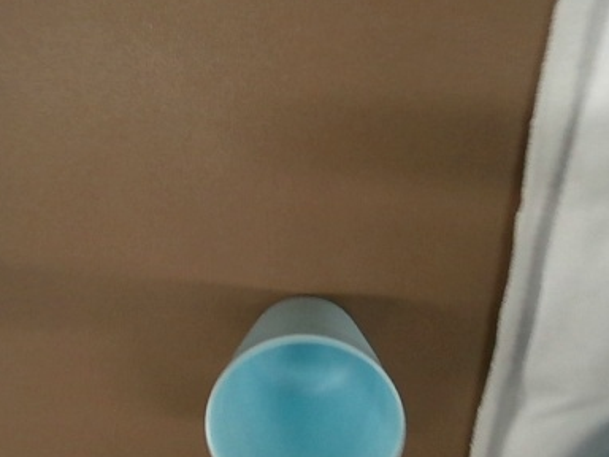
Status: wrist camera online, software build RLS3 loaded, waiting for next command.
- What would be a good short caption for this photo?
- Blue-lined cup on a brown surface
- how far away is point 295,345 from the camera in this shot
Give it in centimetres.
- 30.7 centimetres
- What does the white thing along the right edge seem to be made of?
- Fabric
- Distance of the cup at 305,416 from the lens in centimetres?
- 29.1 centimetres
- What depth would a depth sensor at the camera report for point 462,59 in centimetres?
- 28.8 centimetres
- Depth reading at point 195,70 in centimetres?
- 28.9 centimetres
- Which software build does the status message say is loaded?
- The loaded software build is RLS3.
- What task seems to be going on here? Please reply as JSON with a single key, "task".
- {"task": "picking up or placing a cup"}
